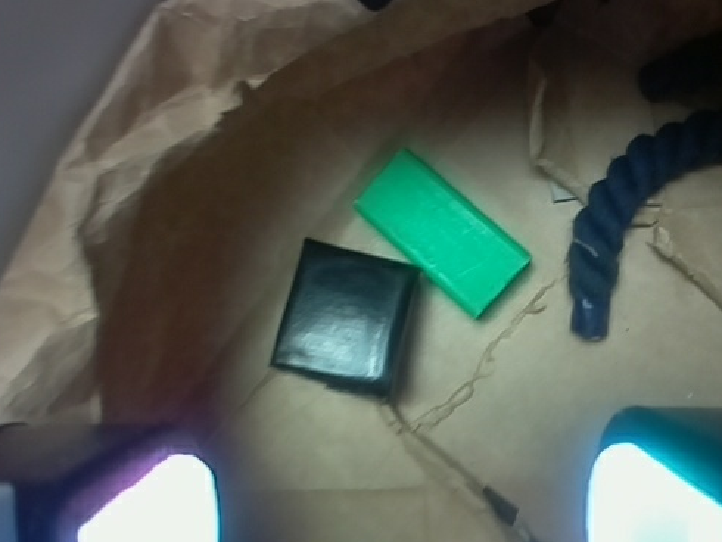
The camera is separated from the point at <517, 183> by 17.7 cm.
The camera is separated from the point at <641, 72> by 16.3 cm.
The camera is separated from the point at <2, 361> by 10.7 cm.
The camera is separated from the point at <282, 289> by 18.8 cm.
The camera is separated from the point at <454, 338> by 17.4 cm.
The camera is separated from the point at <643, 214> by 16.2 cm.
